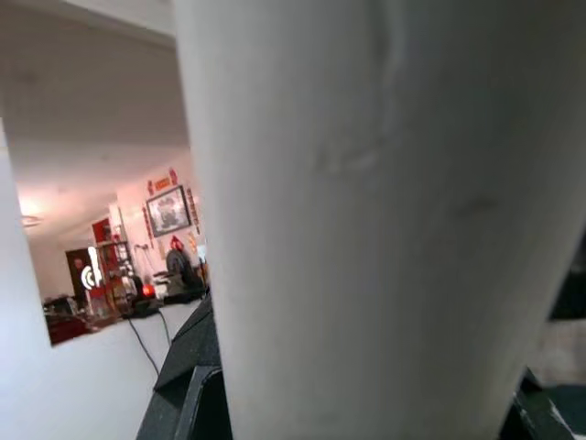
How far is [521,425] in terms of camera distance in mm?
65

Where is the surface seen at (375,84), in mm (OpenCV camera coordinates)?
(9, -15, 41)

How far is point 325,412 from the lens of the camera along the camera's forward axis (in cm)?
5.8

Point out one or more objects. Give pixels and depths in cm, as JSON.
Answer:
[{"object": "leg", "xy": [385, 211], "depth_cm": 4.5}]

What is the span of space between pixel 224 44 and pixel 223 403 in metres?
0.06

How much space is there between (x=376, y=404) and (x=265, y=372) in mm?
18

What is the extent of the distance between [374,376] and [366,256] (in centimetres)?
2.0

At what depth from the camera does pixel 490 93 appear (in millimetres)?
41

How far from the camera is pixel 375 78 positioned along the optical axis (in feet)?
0.14

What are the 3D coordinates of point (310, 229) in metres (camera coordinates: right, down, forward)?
(0.002, 0.001, 0.046)

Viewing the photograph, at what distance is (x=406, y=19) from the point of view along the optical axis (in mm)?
39

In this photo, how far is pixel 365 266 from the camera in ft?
0.16

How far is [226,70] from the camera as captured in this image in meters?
0.05

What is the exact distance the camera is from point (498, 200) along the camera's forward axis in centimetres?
4.5
